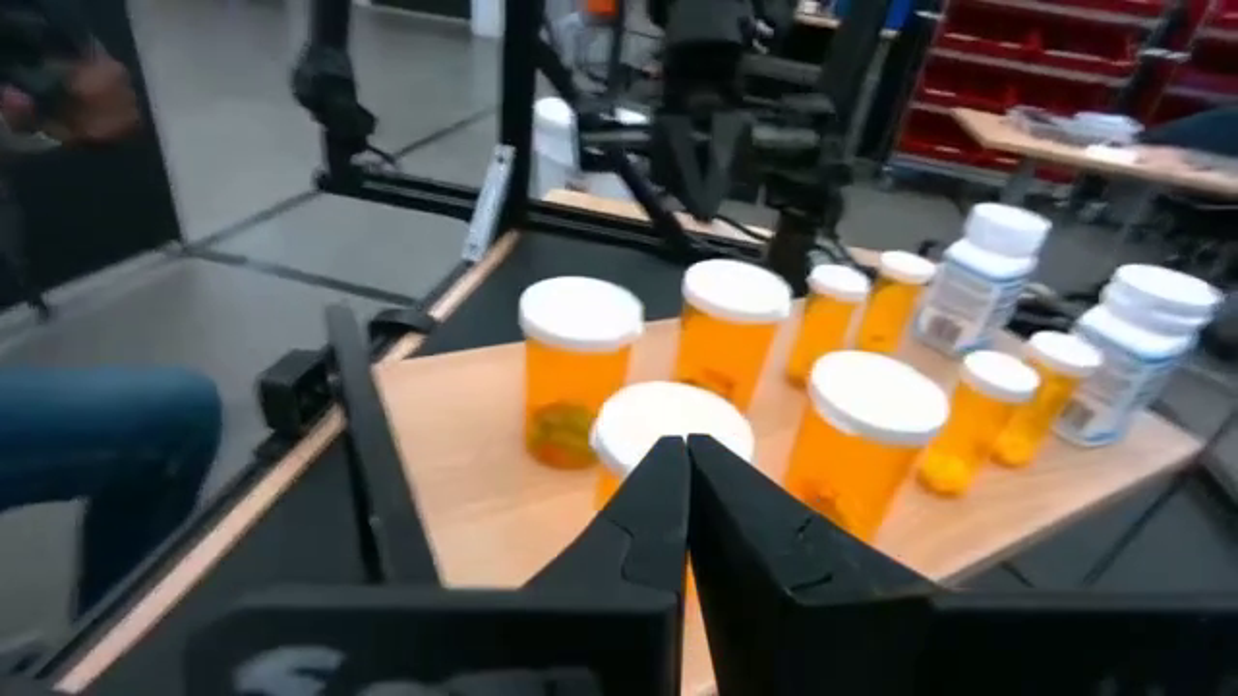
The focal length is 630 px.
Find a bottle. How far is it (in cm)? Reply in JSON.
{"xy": [987, 269], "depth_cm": 34.4}
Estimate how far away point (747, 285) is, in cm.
26.6
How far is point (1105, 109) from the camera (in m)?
3.827
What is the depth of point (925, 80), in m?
4.028
